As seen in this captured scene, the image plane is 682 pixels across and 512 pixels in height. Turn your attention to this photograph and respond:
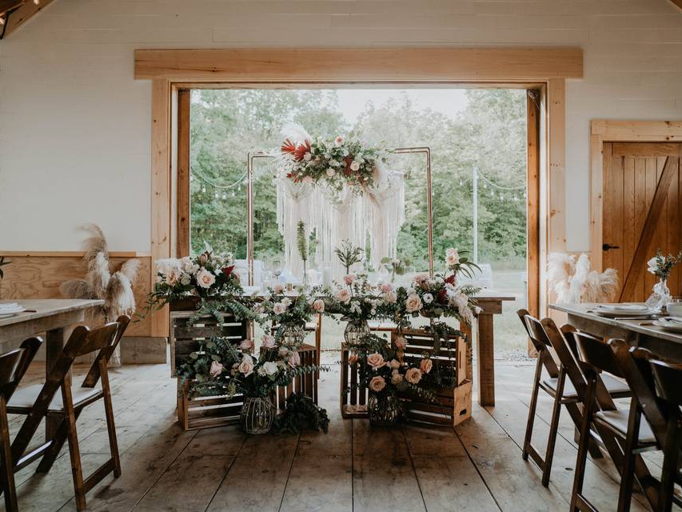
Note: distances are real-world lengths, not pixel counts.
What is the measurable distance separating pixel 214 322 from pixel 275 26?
292cm

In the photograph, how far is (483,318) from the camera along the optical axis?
3.39 meters

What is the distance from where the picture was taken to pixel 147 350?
15.4ft

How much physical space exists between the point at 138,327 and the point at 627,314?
3815mm

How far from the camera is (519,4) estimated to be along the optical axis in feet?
15.4

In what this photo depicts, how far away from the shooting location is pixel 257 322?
116 inches

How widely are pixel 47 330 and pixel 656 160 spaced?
4.92 meters

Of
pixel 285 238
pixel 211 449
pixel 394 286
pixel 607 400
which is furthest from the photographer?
pixel 285 238

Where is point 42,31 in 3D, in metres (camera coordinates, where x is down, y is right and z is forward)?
(-1.99, -2.64, 4.78)

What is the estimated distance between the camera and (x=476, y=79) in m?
4.71

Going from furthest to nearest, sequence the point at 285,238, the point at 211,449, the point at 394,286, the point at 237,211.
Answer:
the point at 237,211 → the point at 285,238 → the point at 394,286 → the point at 211,449

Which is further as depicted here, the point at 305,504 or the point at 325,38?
the point at 325,38

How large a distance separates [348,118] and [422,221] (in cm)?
198

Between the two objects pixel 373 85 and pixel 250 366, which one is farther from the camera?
pixel 373 85

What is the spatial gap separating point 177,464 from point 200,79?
3405mm

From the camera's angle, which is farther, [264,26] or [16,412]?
[264,26]

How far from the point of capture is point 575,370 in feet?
6.74

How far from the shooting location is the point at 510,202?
8.24 m

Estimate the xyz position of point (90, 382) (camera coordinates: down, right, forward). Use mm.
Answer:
(553, -1092, 2355)

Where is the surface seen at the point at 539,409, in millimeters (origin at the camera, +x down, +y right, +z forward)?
(948, 1228, 3320)

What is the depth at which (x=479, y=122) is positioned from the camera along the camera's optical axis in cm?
857

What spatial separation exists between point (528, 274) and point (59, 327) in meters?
3.81

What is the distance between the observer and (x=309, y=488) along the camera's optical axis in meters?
2.23
